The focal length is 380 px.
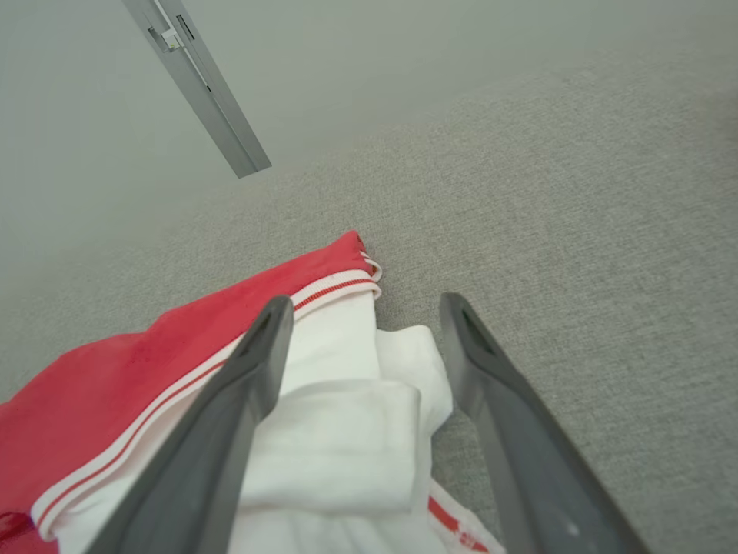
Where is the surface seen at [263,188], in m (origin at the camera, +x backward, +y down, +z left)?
(-0.336, -0.080, 0.095)

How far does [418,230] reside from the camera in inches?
8.57

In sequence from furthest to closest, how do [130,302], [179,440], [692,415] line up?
[130,302] > [692,415] > [179,440]

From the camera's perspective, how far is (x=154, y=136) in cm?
64.3

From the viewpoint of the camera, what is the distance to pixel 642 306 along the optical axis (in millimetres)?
150

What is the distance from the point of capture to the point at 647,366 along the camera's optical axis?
13.6cm

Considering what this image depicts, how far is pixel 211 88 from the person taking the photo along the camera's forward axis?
1.959ft

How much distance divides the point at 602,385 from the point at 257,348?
120 millimetres

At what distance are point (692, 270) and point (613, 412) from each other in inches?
2.79

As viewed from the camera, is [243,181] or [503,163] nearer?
[503,163]

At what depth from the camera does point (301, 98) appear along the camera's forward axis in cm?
61.7

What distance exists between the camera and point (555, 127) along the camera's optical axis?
0.815ft

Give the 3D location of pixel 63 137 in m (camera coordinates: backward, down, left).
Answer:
(-0.629, -0.247, 0.540)

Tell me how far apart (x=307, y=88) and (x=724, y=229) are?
0.584 metres

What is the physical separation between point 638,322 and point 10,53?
0.837 m

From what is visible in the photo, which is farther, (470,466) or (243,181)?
(243,181)

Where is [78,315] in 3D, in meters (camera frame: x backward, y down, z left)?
(-0.285, 0.030, 0.229)

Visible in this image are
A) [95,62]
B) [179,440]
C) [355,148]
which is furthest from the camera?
[95,62]

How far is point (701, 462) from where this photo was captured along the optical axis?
0.377 ft

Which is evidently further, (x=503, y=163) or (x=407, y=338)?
(x=503, y=163)

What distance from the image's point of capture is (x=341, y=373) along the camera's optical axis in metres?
0.140

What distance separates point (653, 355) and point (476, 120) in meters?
0.217

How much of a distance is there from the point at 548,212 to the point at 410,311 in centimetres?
8.8
